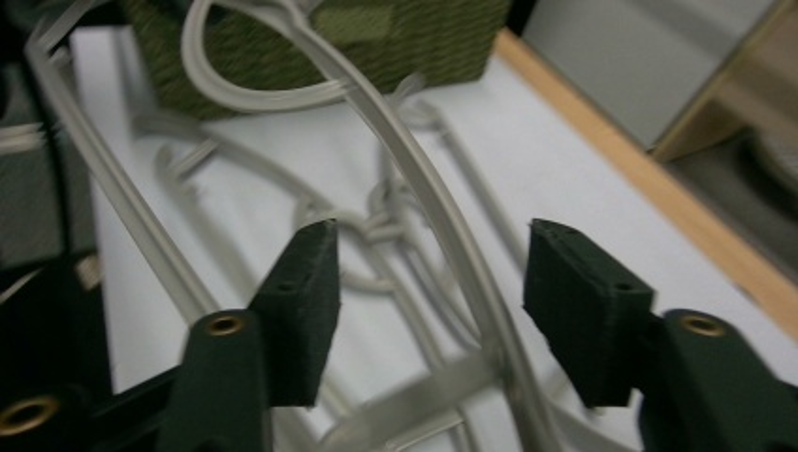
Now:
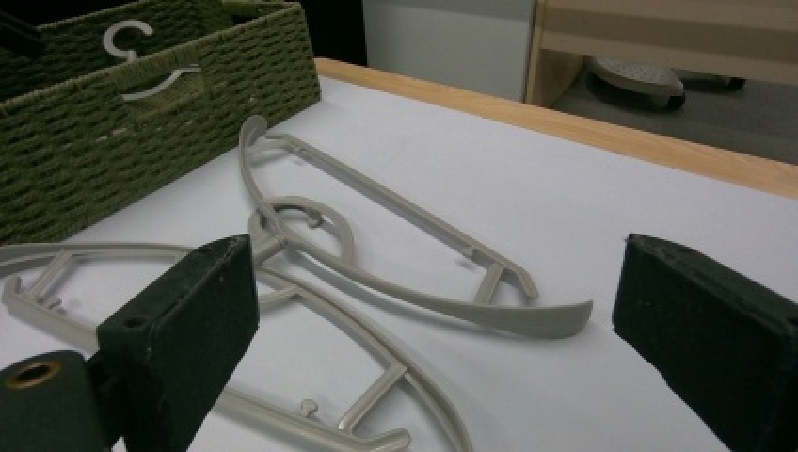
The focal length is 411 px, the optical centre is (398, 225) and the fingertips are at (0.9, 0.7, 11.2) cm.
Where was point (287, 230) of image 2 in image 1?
[404, 219]
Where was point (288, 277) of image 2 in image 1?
[391, 270]
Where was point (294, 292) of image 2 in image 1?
[391, 288]
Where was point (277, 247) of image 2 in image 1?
[392, 235]
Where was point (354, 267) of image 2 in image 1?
[451, 293]
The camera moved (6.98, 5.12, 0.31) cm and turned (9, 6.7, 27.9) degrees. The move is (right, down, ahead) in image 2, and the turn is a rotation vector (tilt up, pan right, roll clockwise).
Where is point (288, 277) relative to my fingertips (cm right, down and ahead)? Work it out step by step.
In image 1: (391, 270)
Lens distortion: small
Without the rotation = (391, 270) rotated by (-9, -6.7, -27.9) degrees = (382, 345)
Parallax in x = 382 − 288 = 94 px
Pixels from centre = 382 − 398 = -16 px
Depth = (focal length × move right − pixels from centre × move ahead) ÷ parallax = (411 × 6.98 − (-16) × 0.31) ÷ 94 = (2868.78 − (-4.96)) ÷ 94 = 2873.74 ÷ 94 = 30.6 cm
Right of the camera = (x − centre x) × depth ÷ focal length = (288 − 398) × 30.6 ÷ 411 = -8.2 cm
Down from the camera = (y − centre y) × depth ÷ focal length = (277 − 225) × 30.6 ÷ 411 = 3.9 cm
Offset = (right, down, depth) − fingertips = (-8.2, 3.9, 30.6) − (0.9, 0.7, 11.2) = (-9.1, 3.2, 19.4) cm
Between the fingers? no
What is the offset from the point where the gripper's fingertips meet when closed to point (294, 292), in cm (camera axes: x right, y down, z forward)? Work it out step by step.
In image 1: (391, 288)
Lens distortion: small
Without the rotation = (391, 288) rotated by (-9, -6.7, -27.9) degrees = (391, 362)
Parallax in x = 391 − 294 = 97 px
Pixels from centre = 391 − 398 = -7 px
Depth = (focal length × move right − pixels from centre × move ahead) ÷ parallax = (411 × 6.98 − (-7) × 0.31) ÷ 97 = (2868.78 − (-2.17)) ÷ 97 = 2870.95 ÷ 97 = 29.6 cm
Right of the camera = (x − centre x) × depth ÷ focal length = (294 − 398) × 29.6 ÷ 411 = -7.5 cm
Down from the camera = (y − centre y) × depth ÷ focal length = (292 − 225) × 29.6 ÷ 411 = 4.8 cm
Offset = (right, down, depth) − fingertips = (-7.5, 4.8, 29.6) − (0.9, 0.7, 11.2) = (-8.4, 4.1, 18.4) cm
Between the fingers? no
